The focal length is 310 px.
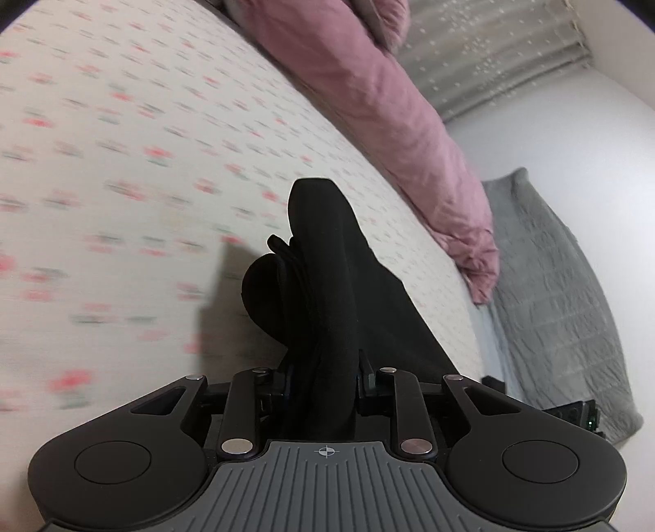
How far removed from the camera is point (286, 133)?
1.057ft

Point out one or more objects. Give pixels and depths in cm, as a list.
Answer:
- grey blanket (553, 286): 122.2 cm
- black pants (323, 286): 11.7 cm
- pink duvet (388, 123): 53.1 cm
- floral bedsheet (122, 163): 13.0 cm

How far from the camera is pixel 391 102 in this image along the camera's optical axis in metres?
0.503

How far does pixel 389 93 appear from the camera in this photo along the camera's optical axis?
19.29 inches

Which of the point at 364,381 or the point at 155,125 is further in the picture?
the point at 155,125

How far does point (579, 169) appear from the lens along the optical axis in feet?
4.578

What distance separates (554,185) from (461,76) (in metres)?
1.123

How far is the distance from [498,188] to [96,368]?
2.047m

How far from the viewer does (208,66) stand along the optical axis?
0.238 meters

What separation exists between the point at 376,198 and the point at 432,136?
10.12 inches

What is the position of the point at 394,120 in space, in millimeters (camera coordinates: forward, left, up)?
(530, -130, 322)

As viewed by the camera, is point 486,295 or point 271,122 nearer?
point 271,122

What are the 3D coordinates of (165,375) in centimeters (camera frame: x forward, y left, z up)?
(11.4, 7.0, -3.9)

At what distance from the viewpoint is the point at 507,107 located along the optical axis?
1.929 m

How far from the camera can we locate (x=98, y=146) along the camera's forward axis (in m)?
0.117

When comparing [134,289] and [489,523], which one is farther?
[134,289]

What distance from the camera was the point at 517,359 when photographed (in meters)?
1.157

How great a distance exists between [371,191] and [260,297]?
0.394 meters
